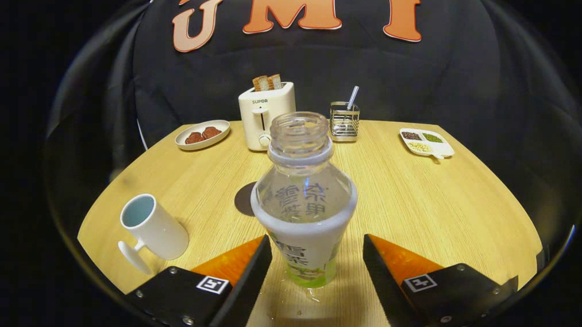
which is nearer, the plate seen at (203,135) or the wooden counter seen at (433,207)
The nearer one is the wooden counter.
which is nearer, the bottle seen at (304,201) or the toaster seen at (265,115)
The nearer one is the bottle.
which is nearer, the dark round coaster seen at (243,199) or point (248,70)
The nearer one is the dark round coaster seen at (243,199).
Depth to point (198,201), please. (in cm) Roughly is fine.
I'd estimate 34 cm.
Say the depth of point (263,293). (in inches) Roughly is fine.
Estimated at 7 in.
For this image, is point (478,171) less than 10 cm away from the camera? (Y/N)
N.
